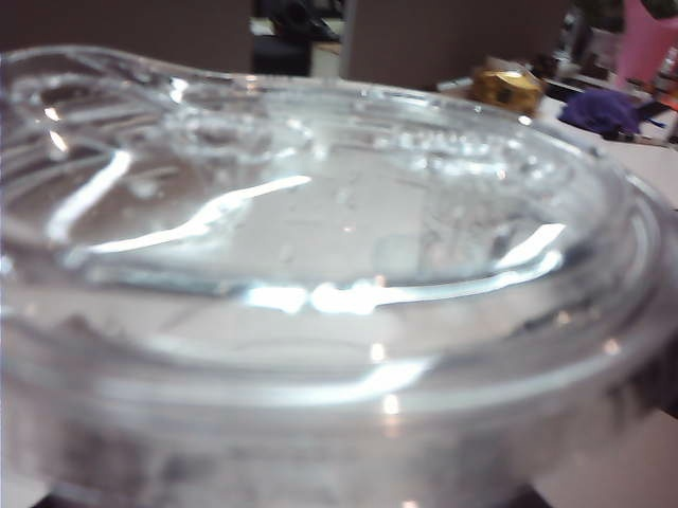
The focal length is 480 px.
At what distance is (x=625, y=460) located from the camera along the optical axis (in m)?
0.25

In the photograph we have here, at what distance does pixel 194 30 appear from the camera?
513 mm

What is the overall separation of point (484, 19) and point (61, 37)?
82.8cm

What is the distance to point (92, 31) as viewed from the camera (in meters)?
0.43

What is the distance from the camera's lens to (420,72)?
0.92 meters

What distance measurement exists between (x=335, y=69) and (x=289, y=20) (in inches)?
8.47

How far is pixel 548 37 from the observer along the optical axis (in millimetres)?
1231

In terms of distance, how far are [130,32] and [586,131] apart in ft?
2.80

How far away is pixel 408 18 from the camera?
2.641ft

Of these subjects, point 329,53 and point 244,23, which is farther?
point 329,53

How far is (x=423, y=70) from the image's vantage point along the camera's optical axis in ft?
3.01

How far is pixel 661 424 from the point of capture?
0.906 ft

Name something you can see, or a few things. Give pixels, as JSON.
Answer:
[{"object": "popped lid", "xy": [319, 212]}]

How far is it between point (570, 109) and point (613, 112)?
3.16 inches

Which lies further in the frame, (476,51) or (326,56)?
(476,51)

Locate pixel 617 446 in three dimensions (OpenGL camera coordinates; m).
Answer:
(0.144, -0.102, -0.259)

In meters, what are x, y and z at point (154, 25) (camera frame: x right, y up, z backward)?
(-0.190, 0.225, -0.474)

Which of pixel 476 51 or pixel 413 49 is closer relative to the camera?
pixel 413 49
